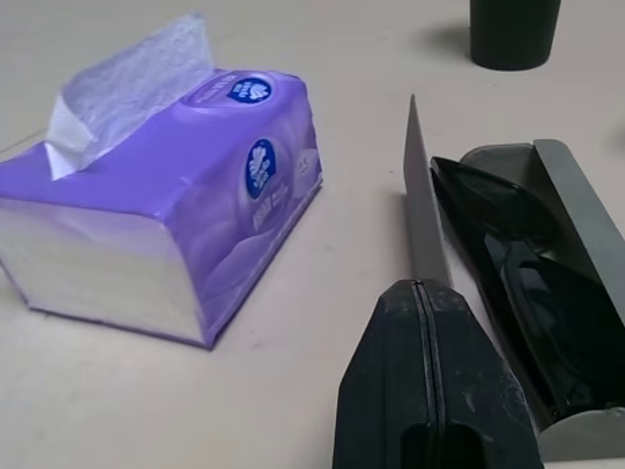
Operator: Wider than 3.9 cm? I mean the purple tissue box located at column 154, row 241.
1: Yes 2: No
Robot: 1
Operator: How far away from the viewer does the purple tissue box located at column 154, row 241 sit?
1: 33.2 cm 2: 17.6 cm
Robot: 2
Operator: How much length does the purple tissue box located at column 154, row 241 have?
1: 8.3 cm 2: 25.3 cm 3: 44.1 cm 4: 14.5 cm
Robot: 4
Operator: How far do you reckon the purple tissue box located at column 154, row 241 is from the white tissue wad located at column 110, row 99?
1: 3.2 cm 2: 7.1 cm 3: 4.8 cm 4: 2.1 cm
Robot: 2
